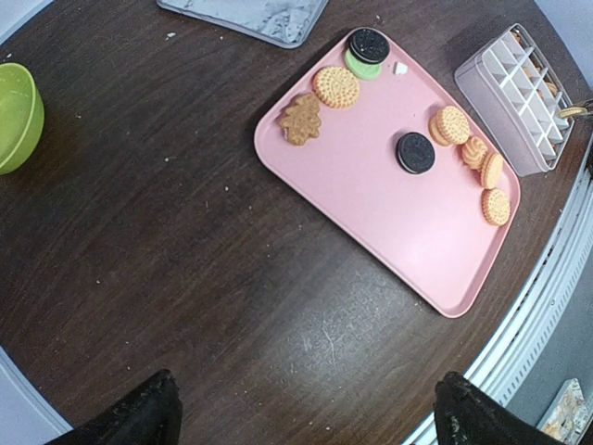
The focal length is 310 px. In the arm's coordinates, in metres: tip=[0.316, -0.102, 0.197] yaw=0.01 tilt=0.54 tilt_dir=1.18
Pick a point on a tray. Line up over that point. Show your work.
Tray: pixel (421, 222)
Going straight down, the gripper lands at: (260, 304)
Offset right in the image: about 0.170 m
Offset up in the image: about 0.079 m
Image right, in the arm's axes = (cos(yaw), sin(yaw)) = (cos(0.01), sin(0.01)) = (1.000, 0.010)
Image up, in the arm's axes = (-sin(yaw), cos(yaw)) = (-0.010, 1.000)
Move = offset right * image right + offset up * image up = 0.170 * (1.000, 0.010) + 0.079 * (-0.010, 1.000) = (0.169, 0.081) m
Goal = tip + move = (0.316, -0.102) + (0.169, 0.081) = (0.485, -0.021) m
Distance to move = sqrt(0.169^2 + 0.081^2) = 0.187 m
Lined up before moving (within 0.02 m)? 0.187 >= 0.02, so no
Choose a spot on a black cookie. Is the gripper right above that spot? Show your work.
Black cookie: pixel (414, 150)
Going straight down, the gripper lands at: (260, 304)
Offset right in the image: about 0.158 m
Offset up in the image: about 0.155 m
Image right, in the arm's axes = (cos(yaw), sin(yaw)) = (cos(0.01), sin(0.01)) = (1.000, 0.010)
Image up, in the arm's axes = (-sin(yaw), cos(yaw)) = (-0.010, 1.000)
Move = offset right * image right + offset up * image up = 0.158 * (1.000, 0.010) + 0.155 * (-0.010, 1.000) = (0.156, 0.157) m
Goal = tip + move = (0.316, -0.102) + (0.156, 0.157) = (0.472, 0.055) m
Distance to move = sqrt(0.156^2 + 0.157^2) = 0.221 m
Lined up (within 0.02 m)? 0.221 >= 0.02, so no
